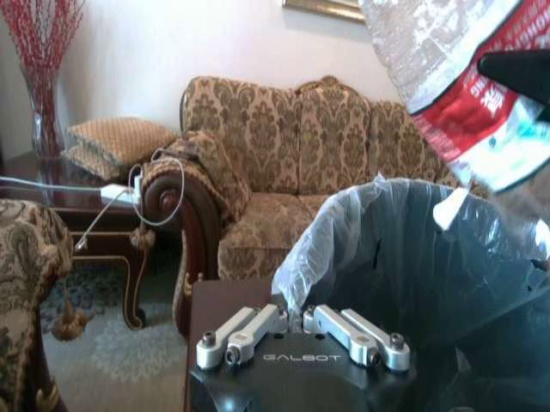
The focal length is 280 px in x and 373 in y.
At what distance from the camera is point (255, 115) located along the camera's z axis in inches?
70.42

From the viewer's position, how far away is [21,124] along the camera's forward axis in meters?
1.78

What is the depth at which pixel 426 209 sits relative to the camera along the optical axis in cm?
26.0

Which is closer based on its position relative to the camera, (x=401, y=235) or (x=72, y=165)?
(x=401, y=235)

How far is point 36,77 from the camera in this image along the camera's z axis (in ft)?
5.15

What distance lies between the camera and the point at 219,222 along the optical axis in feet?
4.33

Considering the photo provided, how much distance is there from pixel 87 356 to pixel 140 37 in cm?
145.5

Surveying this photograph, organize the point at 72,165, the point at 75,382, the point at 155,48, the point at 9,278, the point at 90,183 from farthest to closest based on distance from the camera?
the point at 155,48 → the point at 72,165 → the point at 90,183 → the point at 75,382 → the point at 9,278

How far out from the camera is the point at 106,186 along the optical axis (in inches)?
52.70

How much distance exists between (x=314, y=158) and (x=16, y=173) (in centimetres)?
164.9

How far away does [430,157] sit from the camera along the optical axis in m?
2.04

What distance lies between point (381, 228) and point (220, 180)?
1.18 metres

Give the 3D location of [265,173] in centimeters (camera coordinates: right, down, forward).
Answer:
(-9.0, -16.4, 182.9)

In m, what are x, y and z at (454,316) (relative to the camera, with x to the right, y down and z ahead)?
(0.174, 0.082, 0.275)

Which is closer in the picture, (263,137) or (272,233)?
(272,233)

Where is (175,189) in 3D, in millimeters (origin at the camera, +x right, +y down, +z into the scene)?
(-439, -57, 1188)

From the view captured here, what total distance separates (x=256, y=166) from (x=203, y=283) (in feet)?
3.35

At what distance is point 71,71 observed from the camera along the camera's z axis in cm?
177.5

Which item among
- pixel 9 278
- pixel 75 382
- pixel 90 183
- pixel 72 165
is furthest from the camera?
pixel 72 165

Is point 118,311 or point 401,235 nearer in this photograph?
point 401,235

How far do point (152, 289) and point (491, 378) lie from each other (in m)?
1.65

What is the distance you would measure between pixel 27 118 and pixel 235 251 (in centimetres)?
161.2

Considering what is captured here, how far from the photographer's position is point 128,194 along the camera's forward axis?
4.194 feet
